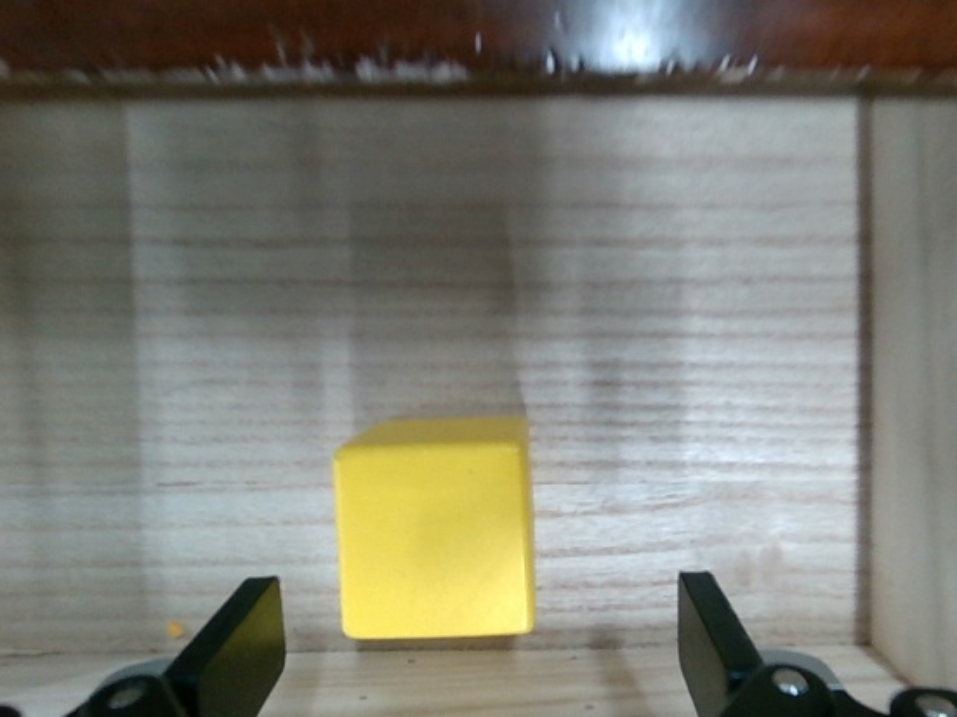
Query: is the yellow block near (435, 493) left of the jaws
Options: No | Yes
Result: Yes
